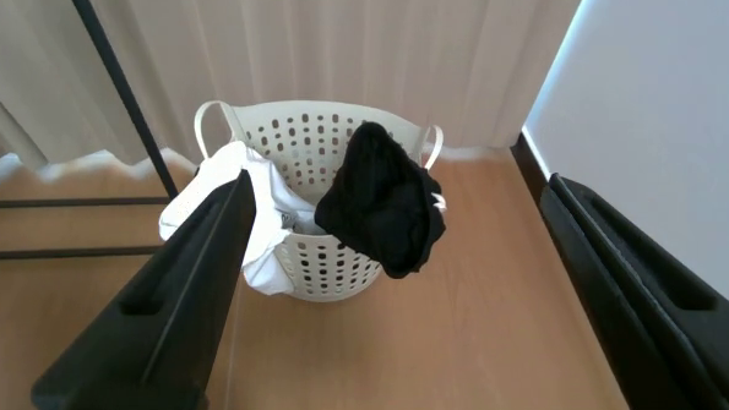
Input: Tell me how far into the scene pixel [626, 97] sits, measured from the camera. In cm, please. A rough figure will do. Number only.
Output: 83
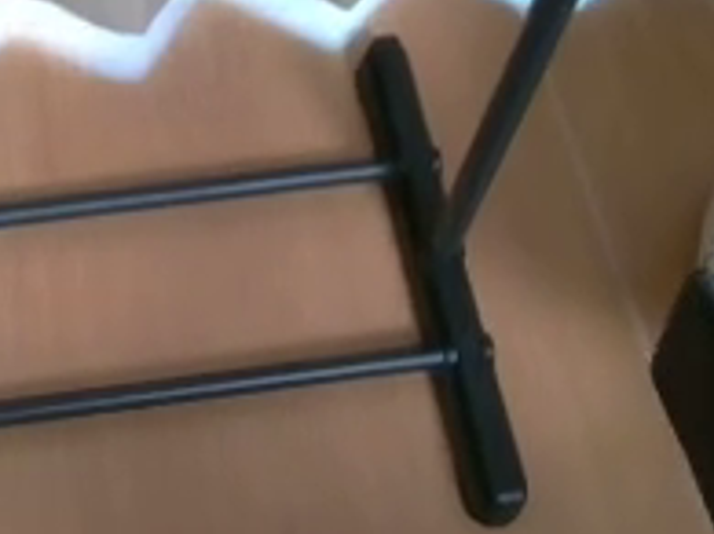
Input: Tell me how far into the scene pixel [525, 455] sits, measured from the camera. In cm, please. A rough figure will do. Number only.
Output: 91
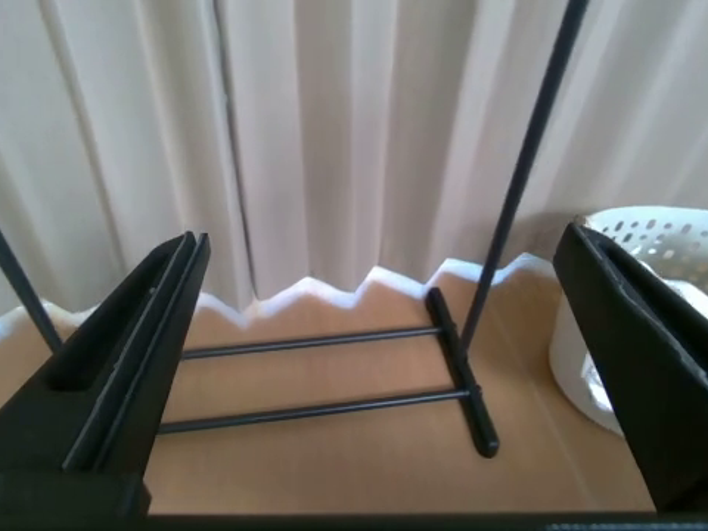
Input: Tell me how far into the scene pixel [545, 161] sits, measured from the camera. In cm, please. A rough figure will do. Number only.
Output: 104
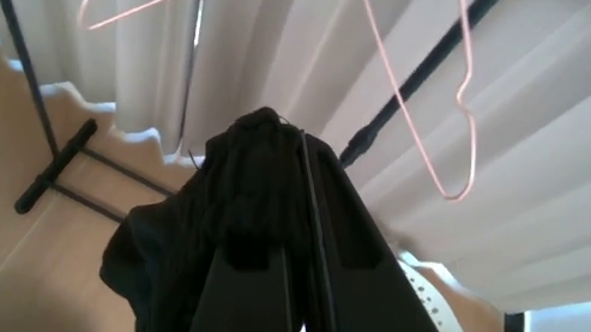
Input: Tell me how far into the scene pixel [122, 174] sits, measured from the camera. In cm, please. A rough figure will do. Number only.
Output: 135
